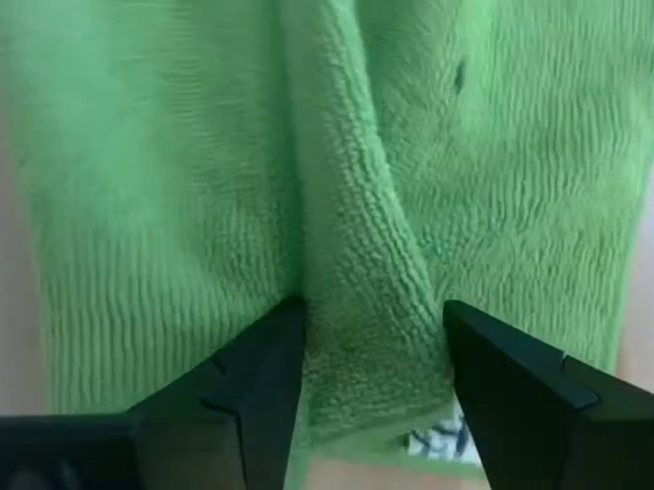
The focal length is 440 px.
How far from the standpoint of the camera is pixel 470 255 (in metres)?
0.104

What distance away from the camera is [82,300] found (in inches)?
3.56

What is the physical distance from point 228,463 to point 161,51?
83mm

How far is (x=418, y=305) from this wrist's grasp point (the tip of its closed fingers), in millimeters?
14

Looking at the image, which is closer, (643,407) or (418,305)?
(643,407)

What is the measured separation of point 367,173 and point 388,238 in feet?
0.049

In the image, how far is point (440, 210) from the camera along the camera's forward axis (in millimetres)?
104

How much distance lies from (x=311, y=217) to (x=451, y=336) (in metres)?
0.042

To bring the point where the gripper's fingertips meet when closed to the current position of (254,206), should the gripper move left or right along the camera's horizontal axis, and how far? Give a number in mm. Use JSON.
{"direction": "left", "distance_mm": 31}

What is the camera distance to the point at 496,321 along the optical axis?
90 millimetres

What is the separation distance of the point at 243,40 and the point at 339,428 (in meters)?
0.089

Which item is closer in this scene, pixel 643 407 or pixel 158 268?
pixel 643 407

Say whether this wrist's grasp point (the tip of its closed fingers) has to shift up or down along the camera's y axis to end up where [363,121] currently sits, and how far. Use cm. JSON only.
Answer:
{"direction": "up", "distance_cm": 4.5}

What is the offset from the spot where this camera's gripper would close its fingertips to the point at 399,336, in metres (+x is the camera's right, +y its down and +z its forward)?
(0.001, 0.001, -0.012)

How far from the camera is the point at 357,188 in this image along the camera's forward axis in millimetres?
95

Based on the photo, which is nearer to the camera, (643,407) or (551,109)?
(643,407)

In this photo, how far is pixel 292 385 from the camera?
0.090m

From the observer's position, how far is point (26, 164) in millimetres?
88

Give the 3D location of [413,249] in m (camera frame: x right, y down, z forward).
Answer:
(0.019, 0.001, 0.098)

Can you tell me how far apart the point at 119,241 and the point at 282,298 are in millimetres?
36

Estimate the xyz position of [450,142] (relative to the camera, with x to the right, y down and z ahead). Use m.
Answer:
(0.029, -0.024, 0.102)

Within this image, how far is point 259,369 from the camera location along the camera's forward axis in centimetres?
7.0

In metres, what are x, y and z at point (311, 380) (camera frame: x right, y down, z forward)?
(-0.003, 0.031, 0.101)

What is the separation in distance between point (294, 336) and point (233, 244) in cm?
2.5

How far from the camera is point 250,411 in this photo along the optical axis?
0.063 meters
